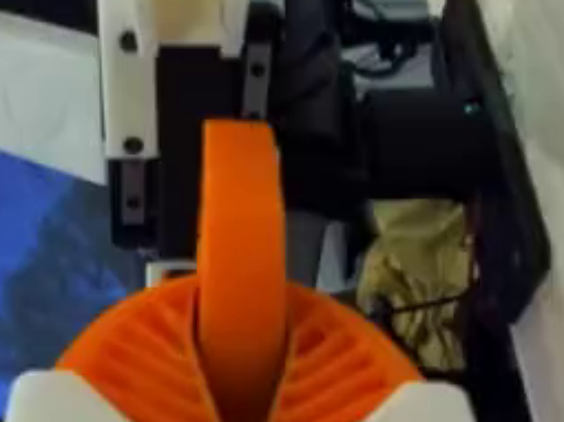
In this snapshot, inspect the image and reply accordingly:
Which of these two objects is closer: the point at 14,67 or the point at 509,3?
the point at 14,67

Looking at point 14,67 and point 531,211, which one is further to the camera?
point 531,211

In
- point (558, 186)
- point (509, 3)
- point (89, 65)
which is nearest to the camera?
point (89, 65)

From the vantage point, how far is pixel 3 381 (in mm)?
2514

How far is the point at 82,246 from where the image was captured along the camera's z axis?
277.7cm

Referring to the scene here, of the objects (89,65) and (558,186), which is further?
(558,186)

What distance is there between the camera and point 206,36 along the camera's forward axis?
26.6cm

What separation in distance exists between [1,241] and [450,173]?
8.392 feet

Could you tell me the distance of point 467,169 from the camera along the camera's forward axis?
1.415 ft

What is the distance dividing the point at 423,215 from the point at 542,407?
1.290 metres

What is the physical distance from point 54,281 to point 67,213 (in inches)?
10.56

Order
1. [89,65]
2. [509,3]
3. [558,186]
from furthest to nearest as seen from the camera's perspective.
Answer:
[509,3], [558,186], [89,65]

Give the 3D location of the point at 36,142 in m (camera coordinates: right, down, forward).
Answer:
(-0.103, -0.029, 0.334)

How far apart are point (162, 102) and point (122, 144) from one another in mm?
25

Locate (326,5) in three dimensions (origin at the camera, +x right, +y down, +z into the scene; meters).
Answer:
(0.047, -0.226, 0.909)

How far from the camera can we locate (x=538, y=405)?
0.400 meters

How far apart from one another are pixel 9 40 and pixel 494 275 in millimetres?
263

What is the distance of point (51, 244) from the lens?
2.770 meters

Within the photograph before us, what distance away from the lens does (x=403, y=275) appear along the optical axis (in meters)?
1.690

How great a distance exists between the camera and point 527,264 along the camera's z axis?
1.267 ft

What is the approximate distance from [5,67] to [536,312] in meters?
0.271

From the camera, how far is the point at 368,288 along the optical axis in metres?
1.720

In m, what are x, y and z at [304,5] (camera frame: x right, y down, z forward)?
(0.026, -0.257, 1.031)
